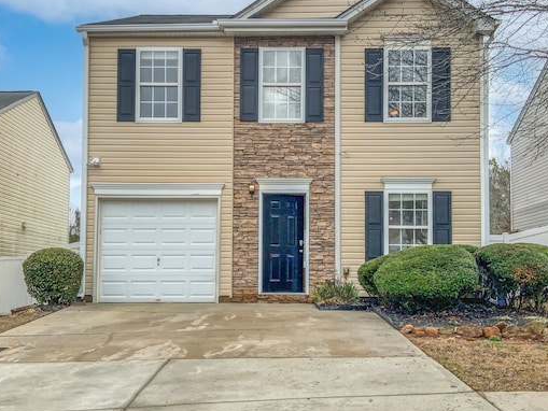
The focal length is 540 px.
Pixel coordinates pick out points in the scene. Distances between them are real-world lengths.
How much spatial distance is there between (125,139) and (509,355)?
26.9ft

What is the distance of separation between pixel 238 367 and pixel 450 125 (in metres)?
7.39

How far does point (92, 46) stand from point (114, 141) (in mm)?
2009

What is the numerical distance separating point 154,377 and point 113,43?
7975 millimetres

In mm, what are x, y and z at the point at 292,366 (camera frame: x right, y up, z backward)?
(188, -1646, -5569)

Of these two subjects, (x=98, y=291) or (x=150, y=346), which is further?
(x=98, y=291)

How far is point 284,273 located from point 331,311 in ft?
5.79

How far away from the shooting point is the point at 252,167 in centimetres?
1094

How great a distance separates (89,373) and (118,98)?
6902 mm

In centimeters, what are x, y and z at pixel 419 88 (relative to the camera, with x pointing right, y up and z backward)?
(296, 238, -1096)

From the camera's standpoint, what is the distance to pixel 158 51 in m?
11.1

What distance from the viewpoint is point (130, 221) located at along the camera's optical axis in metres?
11.1

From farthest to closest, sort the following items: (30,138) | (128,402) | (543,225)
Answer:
(543,225) → (30,138) → (128,402)

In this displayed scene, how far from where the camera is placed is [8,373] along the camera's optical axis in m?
5.56

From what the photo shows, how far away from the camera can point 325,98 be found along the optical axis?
11.0m

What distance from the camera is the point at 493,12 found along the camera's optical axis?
225 inches

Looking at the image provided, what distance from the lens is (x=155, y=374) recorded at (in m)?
5.37

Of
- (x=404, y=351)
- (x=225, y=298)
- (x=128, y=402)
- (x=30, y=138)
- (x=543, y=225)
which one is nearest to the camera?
(x=128, y=402)

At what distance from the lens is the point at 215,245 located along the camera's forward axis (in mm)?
10934

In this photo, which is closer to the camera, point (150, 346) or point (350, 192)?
point (150, 346)

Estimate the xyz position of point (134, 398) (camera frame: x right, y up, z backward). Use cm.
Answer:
(-118, -163, -463)

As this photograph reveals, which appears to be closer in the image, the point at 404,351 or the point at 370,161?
the point at 404,351

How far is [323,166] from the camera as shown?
1090 cm
